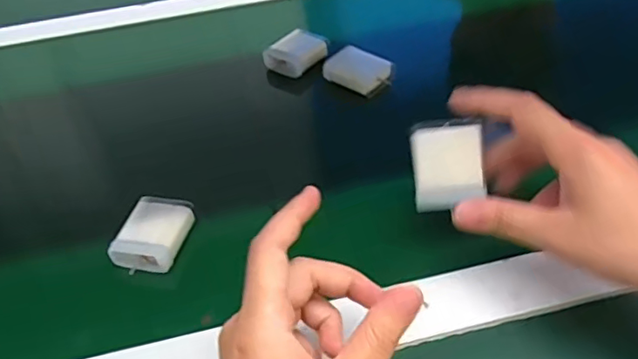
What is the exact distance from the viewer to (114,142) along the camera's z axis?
6.671 ft

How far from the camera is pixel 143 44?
74.06 inches

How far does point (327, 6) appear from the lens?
1.410 m

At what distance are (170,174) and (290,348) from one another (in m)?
1.943

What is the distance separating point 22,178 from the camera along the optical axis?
5.484ft

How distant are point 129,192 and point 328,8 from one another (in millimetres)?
1047

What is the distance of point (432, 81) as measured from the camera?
131.5cm

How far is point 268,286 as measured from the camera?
0.254 metres

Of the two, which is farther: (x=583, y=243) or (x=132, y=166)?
(x=132, y=166)

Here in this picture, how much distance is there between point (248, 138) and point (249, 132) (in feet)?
0.079

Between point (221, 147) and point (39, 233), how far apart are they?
2.203 feet

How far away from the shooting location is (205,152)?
2112mm

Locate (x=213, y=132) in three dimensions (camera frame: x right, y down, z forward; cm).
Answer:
(-38.5, -17.3, 208.6)

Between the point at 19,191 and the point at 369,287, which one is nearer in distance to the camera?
the point at 369,287

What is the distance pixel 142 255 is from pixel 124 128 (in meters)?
1.755

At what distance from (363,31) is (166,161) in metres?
1.018

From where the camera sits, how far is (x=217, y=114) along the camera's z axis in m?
2.055

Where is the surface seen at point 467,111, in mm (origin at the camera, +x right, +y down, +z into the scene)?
(87, -40, 335)

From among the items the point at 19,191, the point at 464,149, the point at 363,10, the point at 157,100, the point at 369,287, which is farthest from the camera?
the point at 157,100

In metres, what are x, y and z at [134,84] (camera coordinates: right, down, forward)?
(-0.630, -0.323, 1.961)

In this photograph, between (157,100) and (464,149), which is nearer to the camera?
(464,149)

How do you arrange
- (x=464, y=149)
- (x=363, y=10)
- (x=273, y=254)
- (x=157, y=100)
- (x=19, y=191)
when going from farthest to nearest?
(x=157, y=100) > (x=19, y=191) > (x=363, y=10) > (x=464, y=149) > (x=273, y=254)

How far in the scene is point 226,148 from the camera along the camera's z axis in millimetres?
2112
